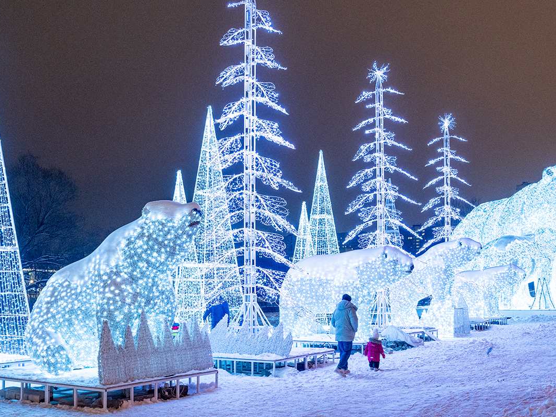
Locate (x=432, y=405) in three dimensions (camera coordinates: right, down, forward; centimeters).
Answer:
(176, 227, 747)

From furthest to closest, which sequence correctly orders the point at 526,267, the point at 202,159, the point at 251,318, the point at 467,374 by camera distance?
1. the point at 526,267
2. the point at 202,159
3. the point at 251,318
4. the point at 467,374

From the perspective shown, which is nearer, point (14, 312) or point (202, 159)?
point (14, 312)

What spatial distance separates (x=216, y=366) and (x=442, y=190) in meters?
19.3

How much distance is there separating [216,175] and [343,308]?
8.13 m

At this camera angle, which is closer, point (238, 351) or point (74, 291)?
point (74, 291)

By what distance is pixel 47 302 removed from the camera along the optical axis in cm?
882

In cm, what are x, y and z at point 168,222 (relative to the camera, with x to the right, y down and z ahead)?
(-154, 20, 878)

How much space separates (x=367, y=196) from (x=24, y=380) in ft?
47.9

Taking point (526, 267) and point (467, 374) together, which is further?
point (526, 267)

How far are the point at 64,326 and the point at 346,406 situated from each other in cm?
403

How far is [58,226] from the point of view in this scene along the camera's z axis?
87.4ft

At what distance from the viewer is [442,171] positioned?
2855 centimetres

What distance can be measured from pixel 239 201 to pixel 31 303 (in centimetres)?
1826

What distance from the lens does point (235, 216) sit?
14.2 metres

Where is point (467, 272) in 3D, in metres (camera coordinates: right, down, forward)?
(6.62, 2.25, 22.93)

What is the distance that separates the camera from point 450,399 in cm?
779

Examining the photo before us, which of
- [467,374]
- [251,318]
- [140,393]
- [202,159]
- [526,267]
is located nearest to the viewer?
[140,393]

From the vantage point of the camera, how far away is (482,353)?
43.5ft

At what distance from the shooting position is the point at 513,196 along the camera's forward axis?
24905mm

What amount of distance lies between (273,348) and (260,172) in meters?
4.04

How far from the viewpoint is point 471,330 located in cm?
1970

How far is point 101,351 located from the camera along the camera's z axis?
25.9ft
